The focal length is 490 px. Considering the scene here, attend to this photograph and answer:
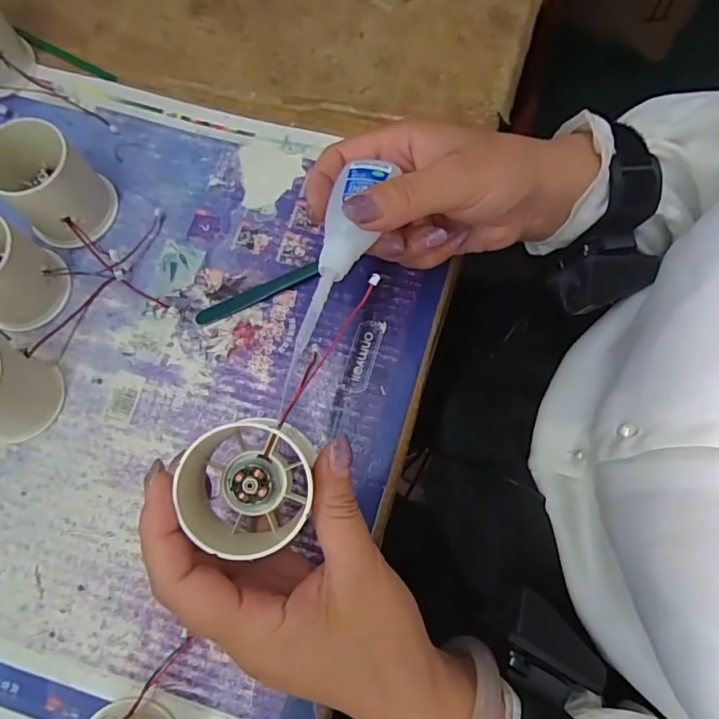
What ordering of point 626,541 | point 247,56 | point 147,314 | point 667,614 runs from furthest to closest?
1. point 247,56
2. point 147,314
3. point 626,541
4. point 667,614

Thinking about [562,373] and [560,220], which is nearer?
[560,220]

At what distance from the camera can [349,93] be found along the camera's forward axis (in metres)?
0.357

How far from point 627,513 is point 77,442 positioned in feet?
0.985

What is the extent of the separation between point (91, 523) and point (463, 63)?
384 mm

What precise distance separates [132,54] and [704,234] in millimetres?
386

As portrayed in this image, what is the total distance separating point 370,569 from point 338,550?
0.052 ft

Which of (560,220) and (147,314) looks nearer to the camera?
(560,220)

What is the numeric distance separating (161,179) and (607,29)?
4.262 feet

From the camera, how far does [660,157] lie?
28.1 centimetres

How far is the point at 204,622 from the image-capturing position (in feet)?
0.538

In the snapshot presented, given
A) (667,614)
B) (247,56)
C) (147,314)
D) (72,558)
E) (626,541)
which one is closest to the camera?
(667,614)

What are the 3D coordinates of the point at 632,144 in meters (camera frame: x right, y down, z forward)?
(0.151, -0.117, 0.278)

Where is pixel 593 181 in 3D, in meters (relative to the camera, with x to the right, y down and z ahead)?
(0.124, -0.093, 0.265)

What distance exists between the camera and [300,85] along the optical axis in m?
0.363

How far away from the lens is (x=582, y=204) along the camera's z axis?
27.3 cm

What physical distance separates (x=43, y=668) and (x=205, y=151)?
0.327 m

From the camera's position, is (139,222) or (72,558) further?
(139,222)

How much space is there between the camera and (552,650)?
22.6 centimetres

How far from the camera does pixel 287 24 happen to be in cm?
38.0

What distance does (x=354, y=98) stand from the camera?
14.01 inches

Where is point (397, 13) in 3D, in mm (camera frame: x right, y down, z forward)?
(28, -248, 379)

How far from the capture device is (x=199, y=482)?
0.678 feet
